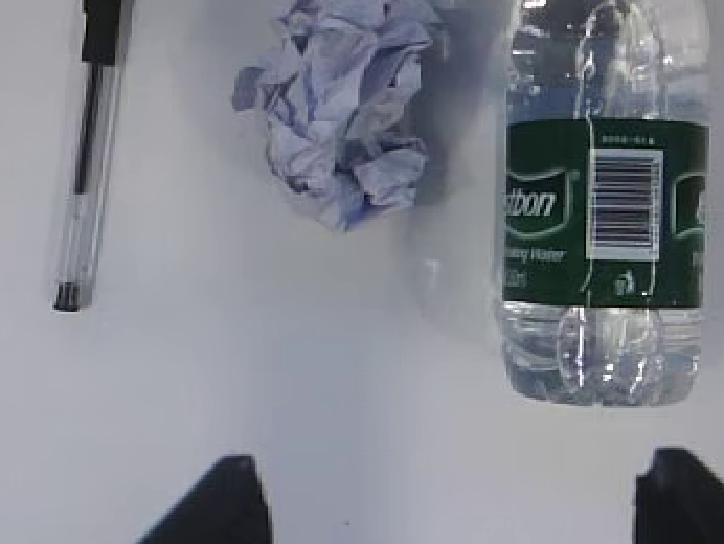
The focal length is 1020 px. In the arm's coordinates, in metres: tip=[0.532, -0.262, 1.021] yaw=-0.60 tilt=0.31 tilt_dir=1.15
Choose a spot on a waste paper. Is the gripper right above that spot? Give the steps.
Waste paper: at (344, 88)
Spot straight below the gripper: (469, 257)
Gap right in the picture ~ -0.035 m
Gap up in the picture ~ 0.053 m
Picture right, in the arm's axes = (cos(yaw), sin(yaw)) = (cos(-0.60), sin(-0.60)) = (0.825, -0.565)
Picture up, in the arm's axes = (-sin(yaw), cos(yaw)) = (0.565, 0.825)
Move = gap right * picture right + gap up * picture up = -0.035 * (0.825, -0.565) + 0.053 * (0.565, 0.825) = (0.001, 0.064) m
Target = tip + move = (0.532, -0.262) + (0.001, 0.064) = (0.533, -0.198) m
Distance to move = sqrt(0.001**2 + 0.064**2) = 0.064 m
Lined up (within 0.02 m)? 0.064 >= 0.02, so no
